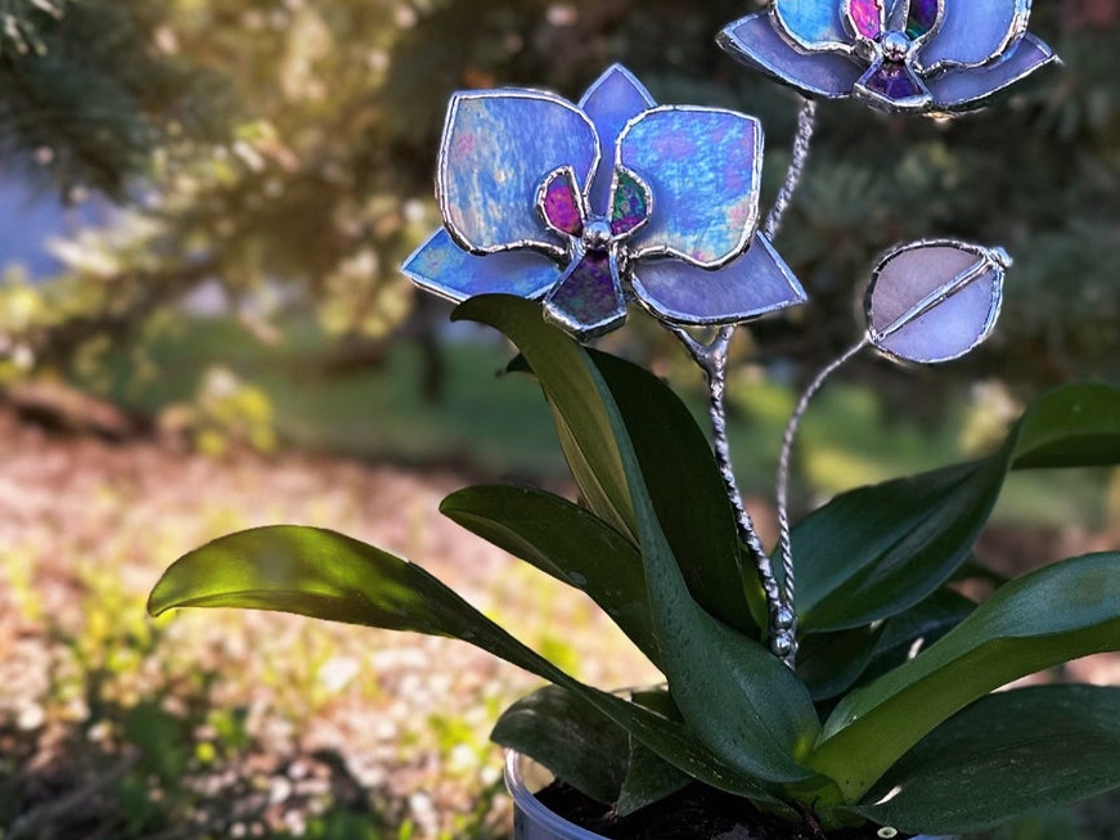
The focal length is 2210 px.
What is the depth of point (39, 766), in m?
0.839
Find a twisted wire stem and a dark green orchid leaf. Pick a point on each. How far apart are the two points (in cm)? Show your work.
Twisted wire stem: pixel (727, 333), depth ≈ 63.1 cm
Dark green orchid leaf: pixel (388, 609), depth ≈ 63.3 cm
Difference across the image ≈ 12.5 cm
Depth difference = 63.3 - 63.1 = 0.2 cm
Distance = √(difference across the image² + depth difference²) = √(12.5² + 0.2²) = 12.5 cm
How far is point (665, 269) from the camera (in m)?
0.613
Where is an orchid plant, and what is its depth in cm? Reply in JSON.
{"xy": [661, 493], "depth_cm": 65.4}
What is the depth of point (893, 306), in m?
0.639
